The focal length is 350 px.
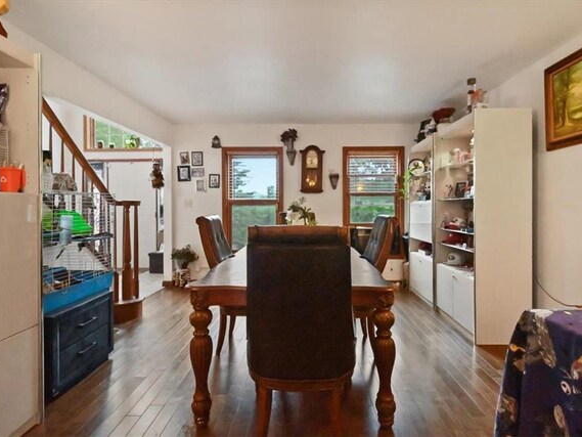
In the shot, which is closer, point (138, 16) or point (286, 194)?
point (138, 16)

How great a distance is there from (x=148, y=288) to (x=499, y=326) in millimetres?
4388

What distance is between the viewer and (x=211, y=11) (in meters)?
2.22

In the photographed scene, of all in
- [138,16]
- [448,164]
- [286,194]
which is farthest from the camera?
[286,194]

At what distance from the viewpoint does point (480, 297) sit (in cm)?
289

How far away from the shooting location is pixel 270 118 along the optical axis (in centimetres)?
492

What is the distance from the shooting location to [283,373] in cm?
150

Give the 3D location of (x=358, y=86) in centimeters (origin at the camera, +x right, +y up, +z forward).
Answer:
(68, 133, 354)

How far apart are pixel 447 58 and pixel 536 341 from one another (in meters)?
2.60

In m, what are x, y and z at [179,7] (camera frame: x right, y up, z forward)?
(-0.68, 1.29, 2.18)

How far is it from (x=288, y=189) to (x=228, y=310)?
10.1ft

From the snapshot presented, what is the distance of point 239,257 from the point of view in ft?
9.15

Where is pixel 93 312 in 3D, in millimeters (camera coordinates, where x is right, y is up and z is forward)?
(-1368, -654, 2507)

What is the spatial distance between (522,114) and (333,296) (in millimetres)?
2559

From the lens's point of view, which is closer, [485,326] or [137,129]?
[485,326]

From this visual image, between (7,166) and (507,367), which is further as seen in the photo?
(7,166)

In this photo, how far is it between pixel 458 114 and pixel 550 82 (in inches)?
64.7

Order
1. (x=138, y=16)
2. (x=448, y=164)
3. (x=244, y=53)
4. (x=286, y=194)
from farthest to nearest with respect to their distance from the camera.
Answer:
(x=286, y=194)
(x=448, y=164)
(x=244, y=53)
(x=138, y=16)

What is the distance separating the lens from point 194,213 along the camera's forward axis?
5342 mm

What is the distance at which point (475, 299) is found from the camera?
2.91 meters

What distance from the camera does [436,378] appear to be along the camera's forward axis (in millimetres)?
2296

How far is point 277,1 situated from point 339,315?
1843 millimetres

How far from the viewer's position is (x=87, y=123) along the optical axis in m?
6.63
